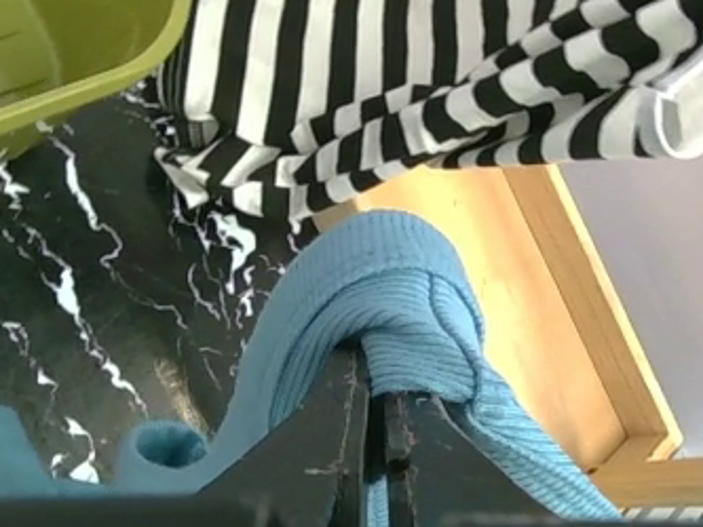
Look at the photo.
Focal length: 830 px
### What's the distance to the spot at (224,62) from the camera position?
Approximately 56.5 cm

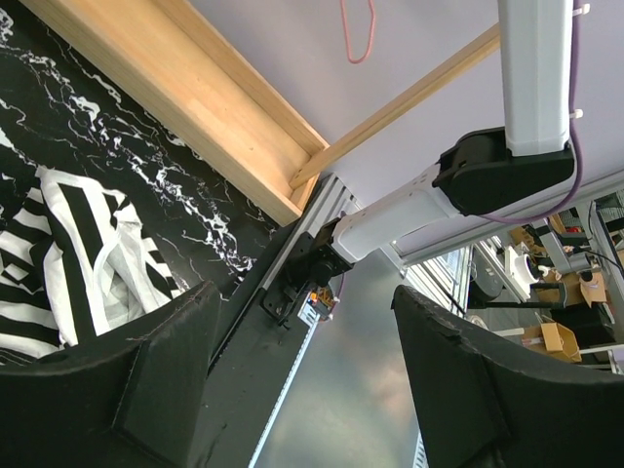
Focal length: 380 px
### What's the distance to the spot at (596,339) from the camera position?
Approximately 363.0 cm

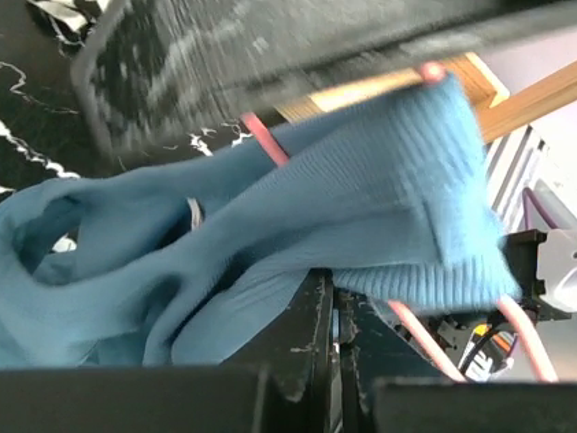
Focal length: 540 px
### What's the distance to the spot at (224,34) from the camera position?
Approximately 6.8 cm

